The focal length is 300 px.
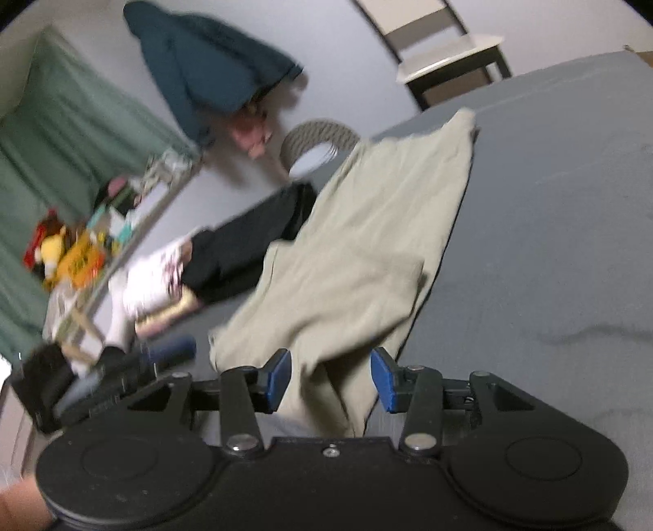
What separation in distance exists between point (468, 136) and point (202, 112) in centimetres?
123.4

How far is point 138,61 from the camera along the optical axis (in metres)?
1.052

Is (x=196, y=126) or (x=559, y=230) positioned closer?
(x=559, y=230)

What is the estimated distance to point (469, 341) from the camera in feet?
0.529

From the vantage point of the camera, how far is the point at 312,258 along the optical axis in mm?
276

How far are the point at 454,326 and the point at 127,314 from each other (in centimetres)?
59.8

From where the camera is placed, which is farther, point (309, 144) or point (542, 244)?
point (309, 144)

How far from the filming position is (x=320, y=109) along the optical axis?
1.439m

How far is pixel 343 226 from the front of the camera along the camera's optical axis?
0.291 meters

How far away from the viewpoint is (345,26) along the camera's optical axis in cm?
105.3

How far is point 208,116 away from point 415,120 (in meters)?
1.122

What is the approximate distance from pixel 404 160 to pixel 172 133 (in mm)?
1359

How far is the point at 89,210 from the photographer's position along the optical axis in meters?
1.314

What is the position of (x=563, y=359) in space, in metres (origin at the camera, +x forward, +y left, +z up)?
(0.118, -0.117, -0.039)

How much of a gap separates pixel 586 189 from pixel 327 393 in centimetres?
22.7

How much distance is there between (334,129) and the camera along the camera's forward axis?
5.004 ft

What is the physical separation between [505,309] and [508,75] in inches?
41.45

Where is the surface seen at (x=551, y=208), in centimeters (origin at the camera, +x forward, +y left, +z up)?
(17.1, -15.7, 5.3)

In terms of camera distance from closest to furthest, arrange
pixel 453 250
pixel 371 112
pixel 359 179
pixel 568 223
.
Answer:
pixel 568 223
pixel 453 250
pixel 359 179
pixel 371 112

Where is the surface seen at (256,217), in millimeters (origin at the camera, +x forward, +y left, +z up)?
(394, 103, 87)

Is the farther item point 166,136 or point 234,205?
point 234,205

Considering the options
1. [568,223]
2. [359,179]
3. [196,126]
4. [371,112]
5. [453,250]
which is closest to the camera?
[568,223]

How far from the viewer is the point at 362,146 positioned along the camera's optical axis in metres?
0.366
